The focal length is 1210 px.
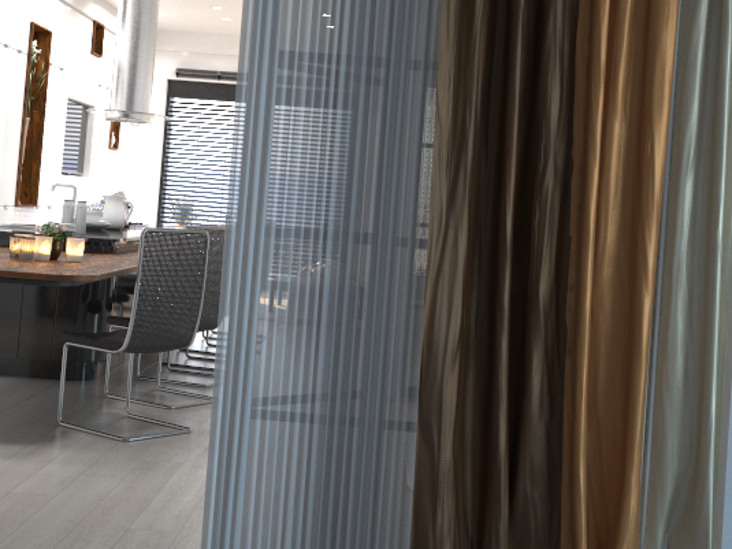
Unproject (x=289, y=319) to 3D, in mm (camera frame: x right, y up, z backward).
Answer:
(-205, -119, -3270)

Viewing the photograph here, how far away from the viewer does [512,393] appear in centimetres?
320

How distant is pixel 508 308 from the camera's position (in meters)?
3.11

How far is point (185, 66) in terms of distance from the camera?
1598 cm

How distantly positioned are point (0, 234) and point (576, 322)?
5.03m

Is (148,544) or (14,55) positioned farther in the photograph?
(14,55)

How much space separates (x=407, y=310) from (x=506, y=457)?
46 centimetres

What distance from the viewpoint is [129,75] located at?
10.0 m

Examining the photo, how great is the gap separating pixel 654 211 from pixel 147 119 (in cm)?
755

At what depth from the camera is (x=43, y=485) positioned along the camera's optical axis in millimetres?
4894

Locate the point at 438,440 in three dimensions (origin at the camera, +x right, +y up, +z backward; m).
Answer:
(0.18, -0.41, -3.08)

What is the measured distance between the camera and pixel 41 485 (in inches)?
193

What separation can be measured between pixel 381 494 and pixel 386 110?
1.02 meters

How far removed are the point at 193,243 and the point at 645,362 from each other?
3354mm

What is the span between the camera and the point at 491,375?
10.2ft

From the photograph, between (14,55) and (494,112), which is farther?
(14,55)

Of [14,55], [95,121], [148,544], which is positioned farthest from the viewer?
[95,121]

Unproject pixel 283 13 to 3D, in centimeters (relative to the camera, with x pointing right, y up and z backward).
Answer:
(-22, 71, -323)

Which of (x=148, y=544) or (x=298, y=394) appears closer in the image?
(x=298, y=394)

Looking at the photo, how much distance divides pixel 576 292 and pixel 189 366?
5.55 m

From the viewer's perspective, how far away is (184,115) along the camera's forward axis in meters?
16.4

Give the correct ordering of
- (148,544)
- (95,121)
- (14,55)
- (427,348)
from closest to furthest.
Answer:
(427,348) → (148,544) → (14,55) → (95,121)

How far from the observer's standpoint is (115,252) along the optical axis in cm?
746
